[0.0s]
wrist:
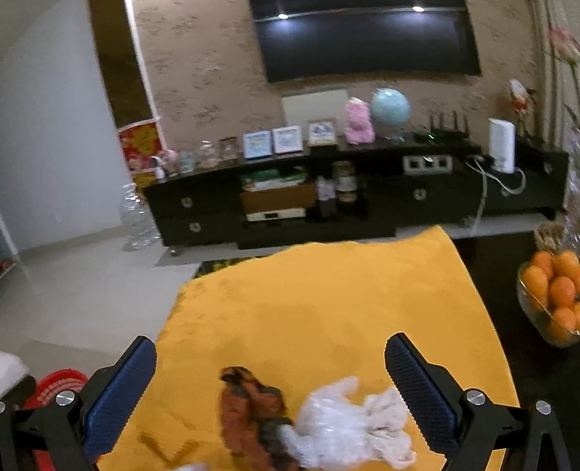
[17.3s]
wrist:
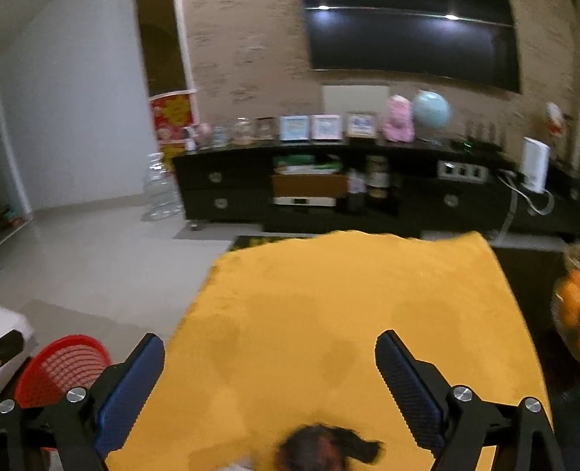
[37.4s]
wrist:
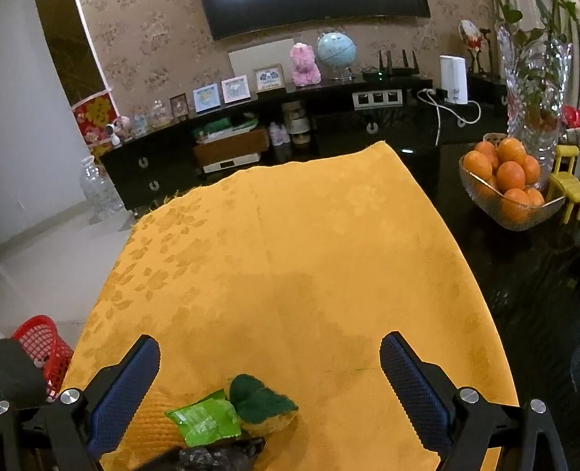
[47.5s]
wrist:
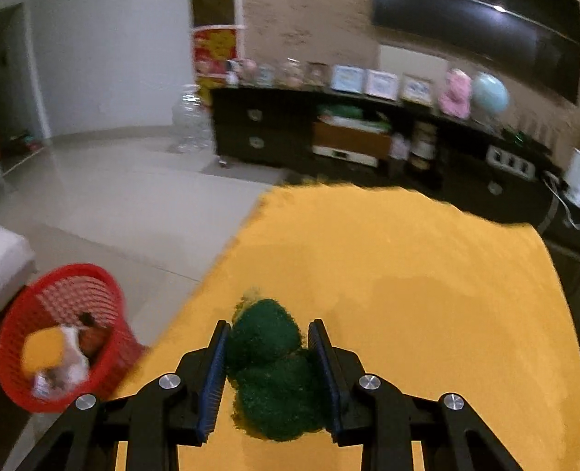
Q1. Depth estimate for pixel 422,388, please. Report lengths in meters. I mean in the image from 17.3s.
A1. 0.07 m

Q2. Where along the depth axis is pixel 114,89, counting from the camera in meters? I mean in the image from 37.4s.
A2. 1.34 m

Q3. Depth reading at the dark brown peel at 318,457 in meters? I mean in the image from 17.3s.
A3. 0.17 m

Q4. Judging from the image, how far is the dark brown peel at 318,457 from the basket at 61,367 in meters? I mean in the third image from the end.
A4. 0.44 m

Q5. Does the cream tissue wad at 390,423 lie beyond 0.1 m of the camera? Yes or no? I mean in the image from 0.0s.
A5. yes

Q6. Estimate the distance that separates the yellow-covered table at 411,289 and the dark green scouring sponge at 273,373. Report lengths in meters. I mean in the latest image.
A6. 0.27 m

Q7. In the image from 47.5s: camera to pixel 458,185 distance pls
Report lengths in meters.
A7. 1.01 m

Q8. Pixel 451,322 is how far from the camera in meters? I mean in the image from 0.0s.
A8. 0.34 m

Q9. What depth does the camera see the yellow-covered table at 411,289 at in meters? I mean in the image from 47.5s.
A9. 0.31 m

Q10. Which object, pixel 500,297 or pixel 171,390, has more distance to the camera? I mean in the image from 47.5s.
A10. pixel 500,297

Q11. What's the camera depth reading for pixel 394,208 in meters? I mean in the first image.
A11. 1.18 m

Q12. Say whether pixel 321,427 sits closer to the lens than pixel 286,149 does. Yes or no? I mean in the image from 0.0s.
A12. yes

